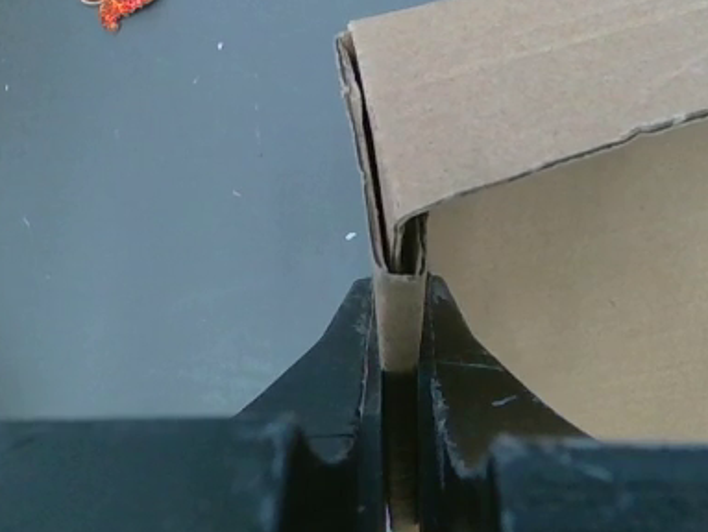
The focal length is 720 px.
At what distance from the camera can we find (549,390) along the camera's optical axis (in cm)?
19.7

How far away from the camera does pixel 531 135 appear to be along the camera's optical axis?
0.09 metres

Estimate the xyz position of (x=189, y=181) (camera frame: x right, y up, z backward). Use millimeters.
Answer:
(-67, 35, -300)

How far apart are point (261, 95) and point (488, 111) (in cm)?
22.2

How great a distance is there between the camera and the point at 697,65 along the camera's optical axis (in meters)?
0.09

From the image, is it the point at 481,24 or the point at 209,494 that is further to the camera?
the point at 481,24

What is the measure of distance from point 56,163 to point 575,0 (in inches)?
10.60

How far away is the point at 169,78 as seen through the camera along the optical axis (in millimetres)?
314

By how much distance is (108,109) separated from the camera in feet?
1.04

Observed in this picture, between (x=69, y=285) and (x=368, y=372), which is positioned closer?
(x=368, y=372)

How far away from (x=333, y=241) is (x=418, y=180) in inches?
7.64

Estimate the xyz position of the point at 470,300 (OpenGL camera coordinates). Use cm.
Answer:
(2.9, -0.8, -17.8)

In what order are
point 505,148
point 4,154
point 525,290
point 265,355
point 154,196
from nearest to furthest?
1. point 505,148
2. point 525,290
3. point 265,355
4. point 154,196
5. point 4,154

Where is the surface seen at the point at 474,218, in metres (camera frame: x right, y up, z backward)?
(0.028, 0.011, -0.166)

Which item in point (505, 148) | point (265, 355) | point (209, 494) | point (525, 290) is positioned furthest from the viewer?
point (265, 355)

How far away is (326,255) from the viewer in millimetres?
279

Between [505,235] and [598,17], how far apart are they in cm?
7.5

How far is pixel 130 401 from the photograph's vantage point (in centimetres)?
28.7

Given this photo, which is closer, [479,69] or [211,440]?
[211,440]

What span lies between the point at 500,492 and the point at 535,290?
0.495 ft

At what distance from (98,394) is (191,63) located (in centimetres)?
14.2

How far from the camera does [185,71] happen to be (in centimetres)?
31.2

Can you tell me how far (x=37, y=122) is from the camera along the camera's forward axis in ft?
1.07
